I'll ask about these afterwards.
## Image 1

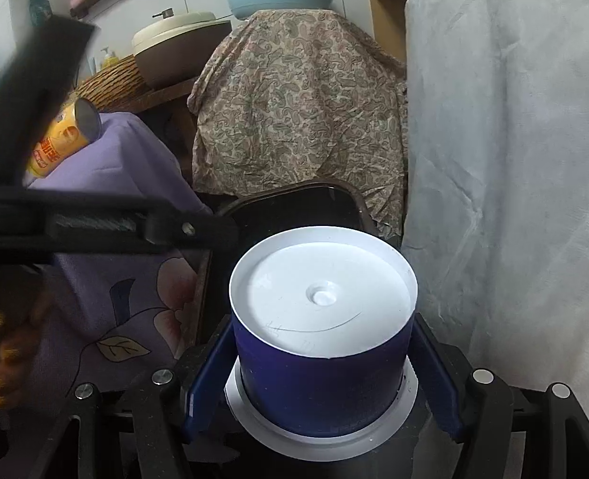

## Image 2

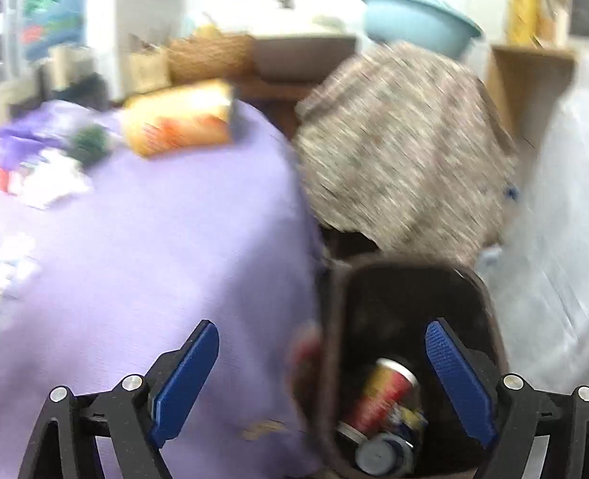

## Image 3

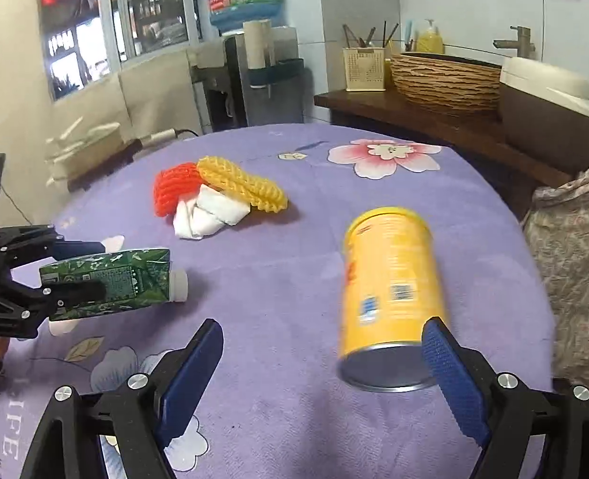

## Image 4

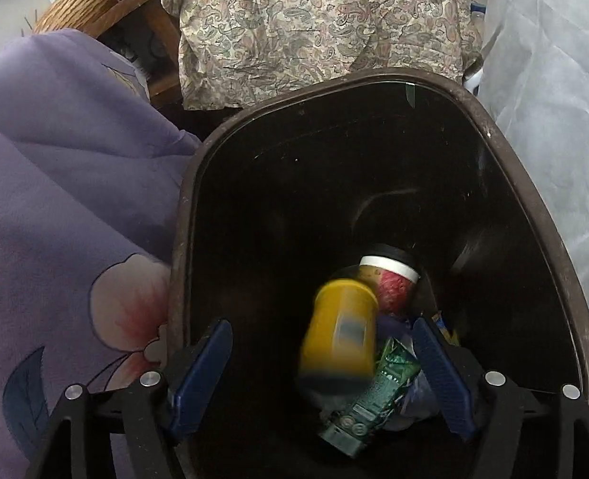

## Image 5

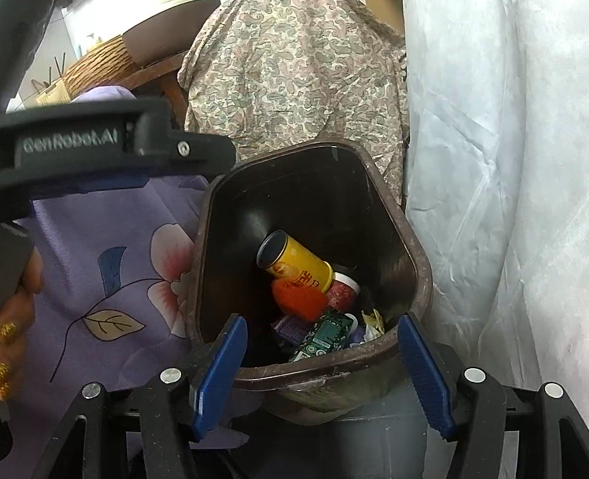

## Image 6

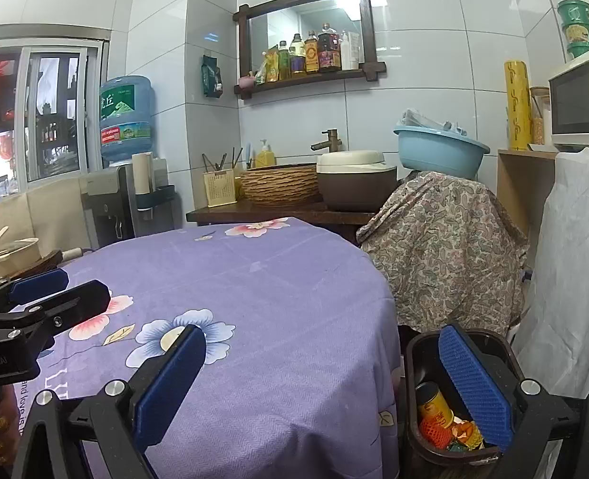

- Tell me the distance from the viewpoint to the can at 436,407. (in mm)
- ~479 mm
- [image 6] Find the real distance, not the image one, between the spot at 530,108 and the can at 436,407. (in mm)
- ~1043 mm
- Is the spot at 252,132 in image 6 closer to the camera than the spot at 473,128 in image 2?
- no
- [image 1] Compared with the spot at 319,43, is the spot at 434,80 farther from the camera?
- no
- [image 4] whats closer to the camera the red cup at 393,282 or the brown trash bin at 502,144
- the brown trash bin
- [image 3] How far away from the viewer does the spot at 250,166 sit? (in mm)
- ~421 mm
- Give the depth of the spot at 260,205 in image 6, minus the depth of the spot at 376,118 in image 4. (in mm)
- 900 mm
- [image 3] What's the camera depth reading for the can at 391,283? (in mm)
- ~161 mm
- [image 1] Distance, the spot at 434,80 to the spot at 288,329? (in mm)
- ~340 mm
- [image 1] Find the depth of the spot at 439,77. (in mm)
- ~273 mm
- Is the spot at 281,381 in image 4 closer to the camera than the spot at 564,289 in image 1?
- no
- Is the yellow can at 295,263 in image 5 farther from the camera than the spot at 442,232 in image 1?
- yes
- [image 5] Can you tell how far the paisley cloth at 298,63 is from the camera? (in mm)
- ~575 mm
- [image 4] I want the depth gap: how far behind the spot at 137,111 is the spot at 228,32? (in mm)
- ~224 mm
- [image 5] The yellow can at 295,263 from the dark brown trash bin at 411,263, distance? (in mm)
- ~234 mm
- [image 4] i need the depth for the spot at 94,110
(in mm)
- ~170 mm
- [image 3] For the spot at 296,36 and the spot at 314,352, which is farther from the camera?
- the spot at 296,36
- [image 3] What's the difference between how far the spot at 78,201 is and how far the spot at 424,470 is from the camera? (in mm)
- ~375 mm
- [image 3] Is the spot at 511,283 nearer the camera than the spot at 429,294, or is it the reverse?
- the spot at 429,294
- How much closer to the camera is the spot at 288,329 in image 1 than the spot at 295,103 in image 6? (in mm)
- 1246 mm
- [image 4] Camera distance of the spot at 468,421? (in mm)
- ~56 mm
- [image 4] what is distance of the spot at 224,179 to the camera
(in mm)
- ~225 mm
